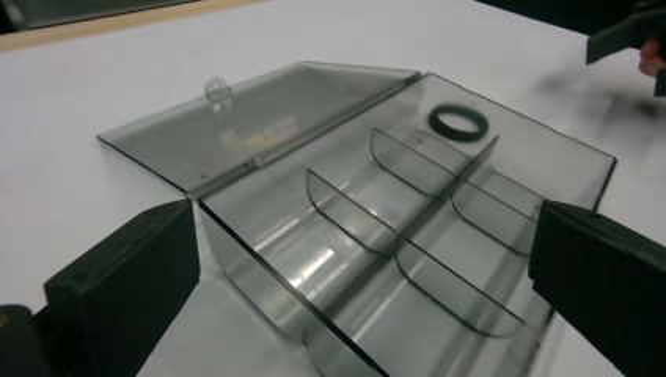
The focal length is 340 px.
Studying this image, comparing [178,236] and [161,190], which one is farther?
[161,190]

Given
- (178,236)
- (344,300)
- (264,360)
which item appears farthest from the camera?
(344,300)

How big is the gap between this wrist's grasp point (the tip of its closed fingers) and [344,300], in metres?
0.064

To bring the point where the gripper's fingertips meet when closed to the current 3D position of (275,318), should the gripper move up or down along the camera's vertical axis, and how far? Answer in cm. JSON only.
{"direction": "down", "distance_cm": 4.6}

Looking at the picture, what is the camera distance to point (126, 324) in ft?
0.199

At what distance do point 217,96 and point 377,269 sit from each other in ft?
0.620

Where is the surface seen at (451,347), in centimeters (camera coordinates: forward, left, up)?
(14.9, -5.2, -7.0)

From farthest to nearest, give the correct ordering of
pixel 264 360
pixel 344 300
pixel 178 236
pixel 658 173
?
pixel 658 173 → pixel 344 300 → pixel 264 360 → pixel 178 236

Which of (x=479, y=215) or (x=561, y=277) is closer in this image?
(x=561, y=277)

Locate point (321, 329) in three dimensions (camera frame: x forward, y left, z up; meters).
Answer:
(0.108, 0.004, -0.045)

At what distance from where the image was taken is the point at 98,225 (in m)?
0.175

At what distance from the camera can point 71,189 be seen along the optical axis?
189 mm

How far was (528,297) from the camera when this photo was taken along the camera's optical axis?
0.563ft

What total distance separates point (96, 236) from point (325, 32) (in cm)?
31.6

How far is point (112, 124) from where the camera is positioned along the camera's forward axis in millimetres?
232

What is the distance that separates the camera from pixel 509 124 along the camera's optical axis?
21.6cm

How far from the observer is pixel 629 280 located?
0.203 ft

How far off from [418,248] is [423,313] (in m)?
0.032

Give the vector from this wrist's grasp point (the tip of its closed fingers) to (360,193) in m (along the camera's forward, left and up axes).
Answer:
(0.096, -0.007, 0.004)

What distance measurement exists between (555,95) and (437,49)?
0.132 meters

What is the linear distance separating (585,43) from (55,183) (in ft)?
1.989

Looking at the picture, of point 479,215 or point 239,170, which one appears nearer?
point 239,170

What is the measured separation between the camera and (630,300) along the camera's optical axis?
0.203 ft

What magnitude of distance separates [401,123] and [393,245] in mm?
112

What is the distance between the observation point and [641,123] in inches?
12.66

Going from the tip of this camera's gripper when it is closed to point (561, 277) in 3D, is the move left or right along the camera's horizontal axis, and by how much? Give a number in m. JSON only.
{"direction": "right", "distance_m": 0.041}

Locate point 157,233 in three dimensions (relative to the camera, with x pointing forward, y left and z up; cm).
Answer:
(6.9, 3.5, -0.9)
